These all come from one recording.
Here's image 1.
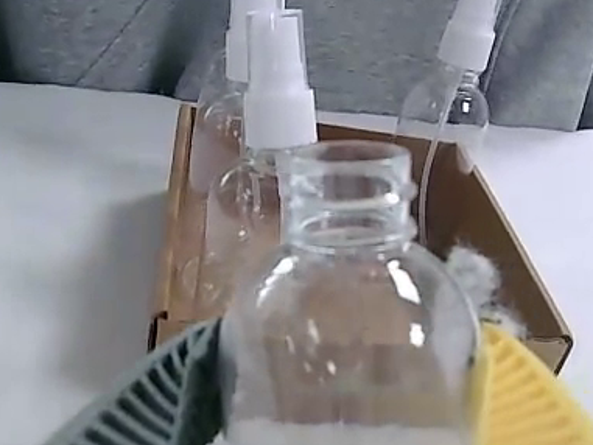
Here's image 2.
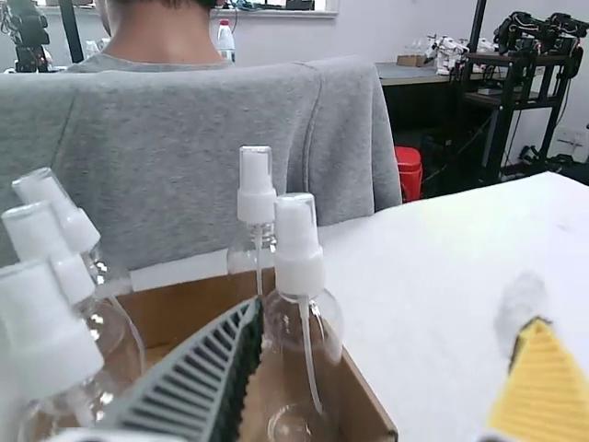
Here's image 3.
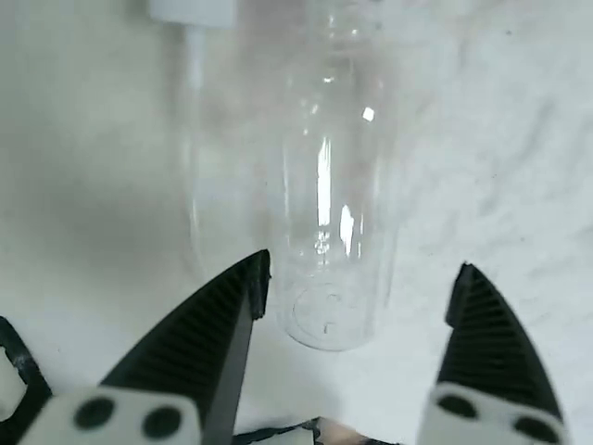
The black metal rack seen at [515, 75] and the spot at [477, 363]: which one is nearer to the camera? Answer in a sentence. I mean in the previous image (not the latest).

Of the black metal rack seen at [515, 75] and the spot at [477, 363], the camera is closer to the spot at [477, 363].

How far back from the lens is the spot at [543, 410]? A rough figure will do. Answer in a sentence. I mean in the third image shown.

Measured from the camera, the spot at [543, 410] is 0.08 meters away.

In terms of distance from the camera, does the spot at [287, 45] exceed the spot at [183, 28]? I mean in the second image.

yes

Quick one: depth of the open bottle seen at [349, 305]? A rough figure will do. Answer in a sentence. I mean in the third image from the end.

The estimated depth of the open bottle seen at [349, 305] from the camera is 0.11 meters.

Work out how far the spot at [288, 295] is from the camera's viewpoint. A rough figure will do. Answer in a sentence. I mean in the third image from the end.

The estimated depth of the spot at [288, 295] from the camera is 0.11 meters.

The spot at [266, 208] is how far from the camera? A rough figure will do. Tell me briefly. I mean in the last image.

The spot at [266, 208] is at a depth of 0.16 meters.

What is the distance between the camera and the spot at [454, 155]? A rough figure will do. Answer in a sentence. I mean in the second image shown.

Judging by eye, the spot at [454, 155] is 2.13 meters from the camera.

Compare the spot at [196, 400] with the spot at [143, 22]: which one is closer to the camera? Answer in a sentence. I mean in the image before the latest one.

Looking at the spot at [196, 400] and the spot at [143, 22], what sits nearer the lens is the spot at [196, 400].

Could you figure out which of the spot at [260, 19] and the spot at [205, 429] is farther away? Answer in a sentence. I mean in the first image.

Comparing the spot at [260, 19] with the spot at [205, 429], the object at greater depth is the spot at [260, 19].

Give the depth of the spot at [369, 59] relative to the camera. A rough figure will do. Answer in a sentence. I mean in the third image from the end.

Relative to the camera, the spot at [369, 59] sits at a depth of 0.54 meters.

